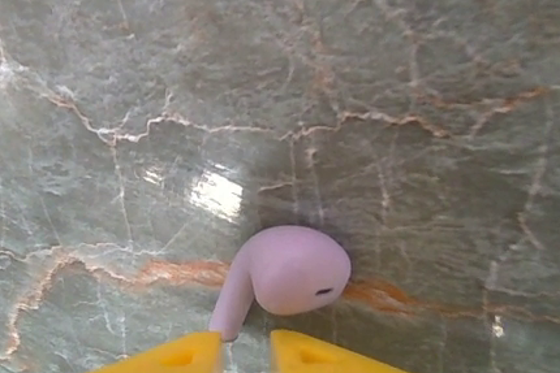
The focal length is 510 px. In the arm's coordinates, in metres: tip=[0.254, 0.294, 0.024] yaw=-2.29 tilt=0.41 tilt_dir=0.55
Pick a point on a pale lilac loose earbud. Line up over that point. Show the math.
Pale lilac loose earbud: pixel (294, 268)
Spot straight below the gripper: (260, 330)
Error right in the picture: about 0.009 m
Error up in the picture: about 0.021 m
Picture right, in the arm's axes = (cos(yaw), sin(yaw)) = (cos(-2.29), sin(-2.29)) = (-0.659, -0.752)
Picture up, in the arm's axes = (-sin(yaw), cos(yaw)) = (0.752, -0.659)
Move = error right * picture right + error up * picture up = 0.009 * (-0.659, -0.752) + 0.021 * (0.752, -0.659) = (0.010, -0.021) m
Target = tip + move = (0.254, 0.294) + (0.010, -0.021) = (0.264, 0.273) m
Distance to move = sqrt(0.010^2 + (-0.021)^2) = 0.023 m
Lined up before the move (within 0.02 m)? 0.023 >= 0.02, so no
